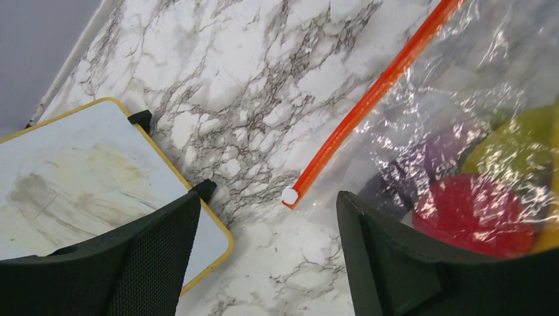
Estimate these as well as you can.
### Should the end effector go left or right so it's aligned with the orange-red zipper?
Right

### What distance along the pointing axis separates the jaws from the red fruit? Round it.
~2 cm

### How far should you strafe to line up with the red fruit? Round it.
14 cm to the right

### How far should the end effector advance along its axis to be level with the orange-red zipper? Round it.
~12 cm

